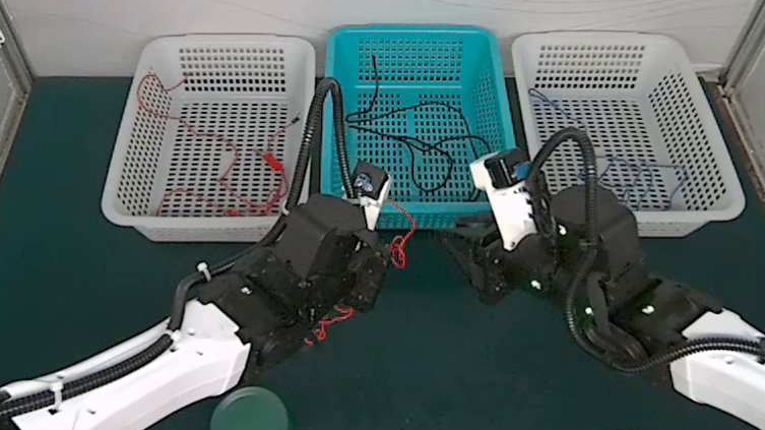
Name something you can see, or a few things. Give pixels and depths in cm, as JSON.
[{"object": "red cable in basket", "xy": [275, 164], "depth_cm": 111.8}, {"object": "blue cable", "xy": [676, 199], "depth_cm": 107.5}]
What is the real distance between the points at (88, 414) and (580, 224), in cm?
40.0
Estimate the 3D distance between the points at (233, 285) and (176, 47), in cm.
62.6
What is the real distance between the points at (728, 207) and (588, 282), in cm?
42.5
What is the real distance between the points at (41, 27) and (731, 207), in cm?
105.1
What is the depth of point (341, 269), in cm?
65.2
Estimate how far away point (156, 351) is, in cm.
52.0
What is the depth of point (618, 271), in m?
0.623
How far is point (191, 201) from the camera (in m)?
1.079
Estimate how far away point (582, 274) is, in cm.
62.9
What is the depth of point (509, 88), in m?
1.094
